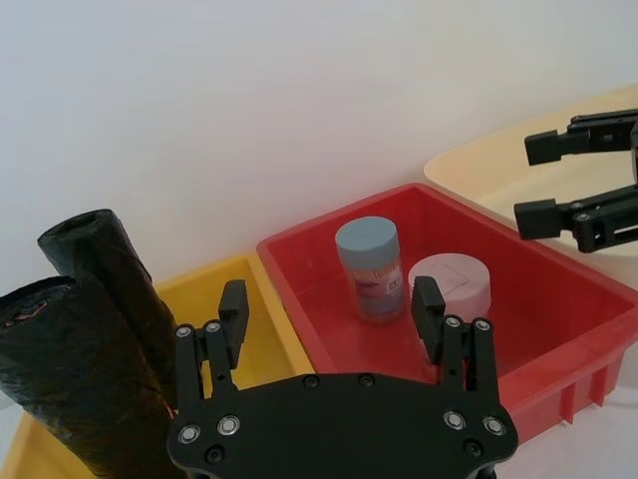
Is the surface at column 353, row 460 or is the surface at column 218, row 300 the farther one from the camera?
The surface at column 218, row 300.

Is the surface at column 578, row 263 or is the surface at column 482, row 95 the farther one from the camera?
The surface at column 482, row 95.

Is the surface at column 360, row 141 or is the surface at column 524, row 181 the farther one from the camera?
The surface at column 524, row 181.

